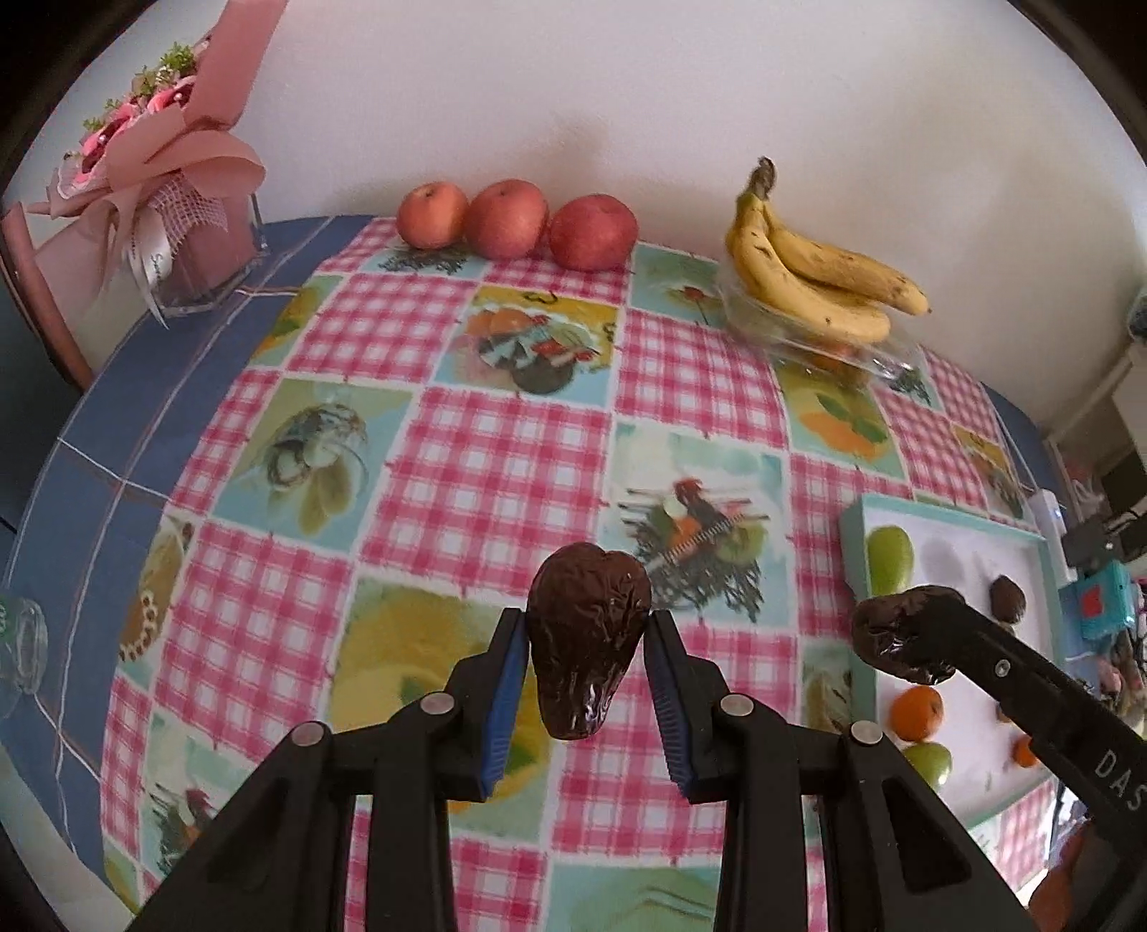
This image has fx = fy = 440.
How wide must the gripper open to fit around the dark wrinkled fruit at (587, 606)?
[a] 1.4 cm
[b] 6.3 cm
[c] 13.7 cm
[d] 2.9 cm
d
